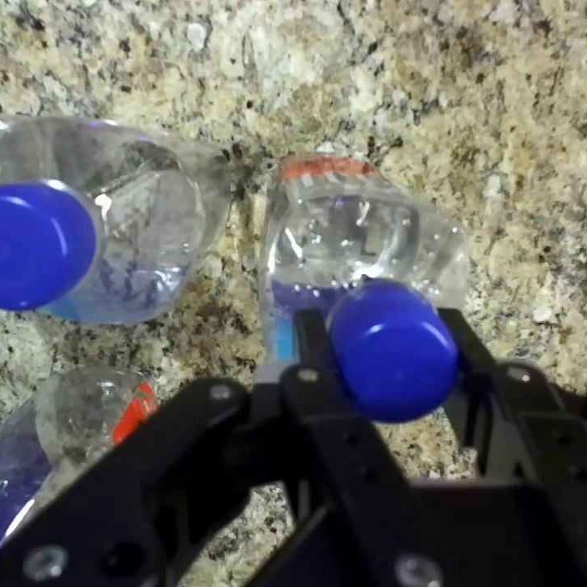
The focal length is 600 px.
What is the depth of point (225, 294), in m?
0.324
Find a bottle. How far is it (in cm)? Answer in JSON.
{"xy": [80, 239], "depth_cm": 14.5}
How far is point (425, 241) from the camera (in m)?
0.189
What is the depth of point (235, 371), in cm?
33.5
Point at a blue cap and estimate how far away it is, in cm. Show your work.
Position in the image: (22, 233)
Edges: (20, 183), (25, 309)
Span in pixels = √((25 - 20)² + (309 - 183)²) = 126 px
Physical span ≈ 2.9 cm
Distance from the camera = focal length · physical span / span in pixels = 600 · 2.9 / 126 = 13.8 cm
